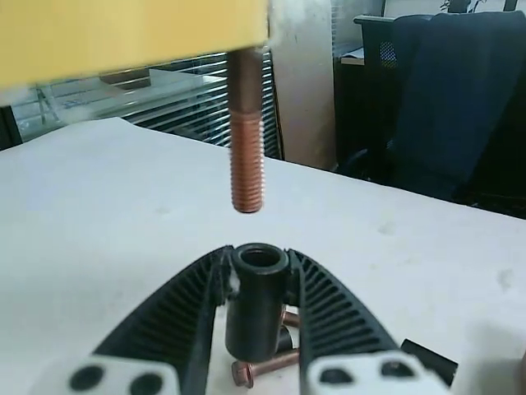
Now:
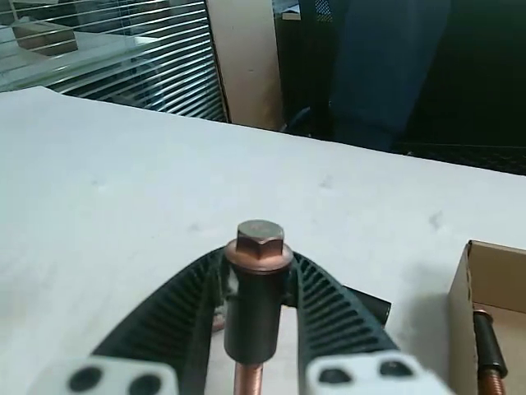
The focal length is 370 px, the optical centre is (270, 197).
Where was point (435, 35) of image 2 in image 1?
[504, 86]
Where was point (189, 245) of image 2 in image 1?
hidden
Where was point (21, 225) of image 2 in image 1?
[89, 244]
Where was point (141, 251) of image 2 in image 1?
hidden
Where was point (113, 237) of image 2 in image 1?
[171, 264]
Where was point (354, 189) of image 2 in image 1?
[414, 237]
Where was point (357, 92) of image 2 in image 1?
[418, 138]
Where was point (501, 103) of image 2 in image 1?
out of view
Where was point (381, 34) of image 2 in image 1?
[447, 82]
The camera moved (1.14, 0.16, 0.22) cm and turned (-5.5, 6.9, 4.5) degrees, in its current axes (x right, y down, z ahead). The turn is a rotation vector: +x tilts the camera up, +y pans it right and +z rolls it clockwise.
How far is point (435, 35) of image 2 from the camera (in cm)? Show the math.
In image 1: (504, 86)
Lens distortion: small
With the camera's turn undone = (504, 86) rotated by (5.5, -6.9, -4.5) degrees = (442, 39)
Disparity in x = 442 - 435 = 7 px, too small to triangulate
Depth by eye: about 50.4 cm
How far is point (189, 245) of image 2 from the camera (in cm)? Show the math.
In image 1: hidden, so can't triangulate
Depth by eye: about 31.5 cm
